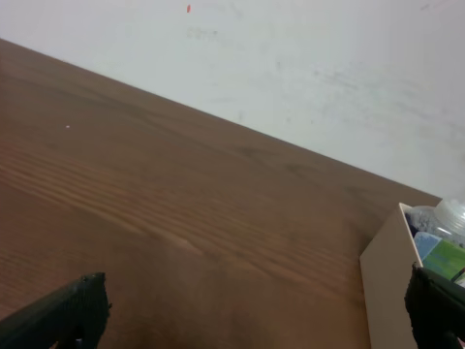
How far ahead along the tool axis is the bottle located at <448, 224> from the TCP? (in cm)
17.7 centimetres

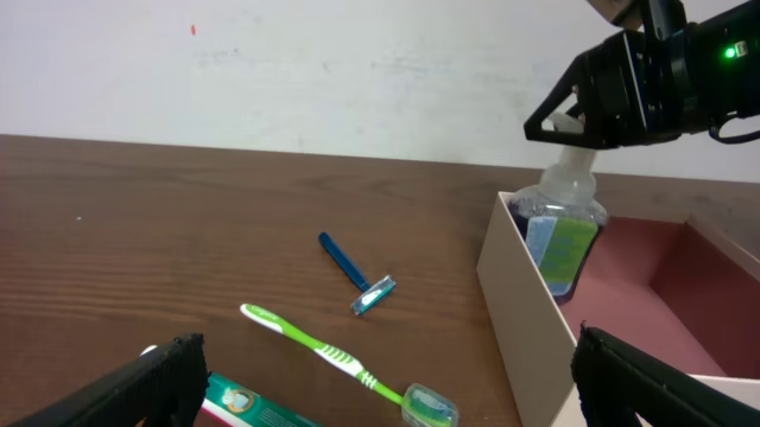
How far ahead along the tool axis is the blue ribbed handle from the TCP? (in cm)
24.8 centimetres

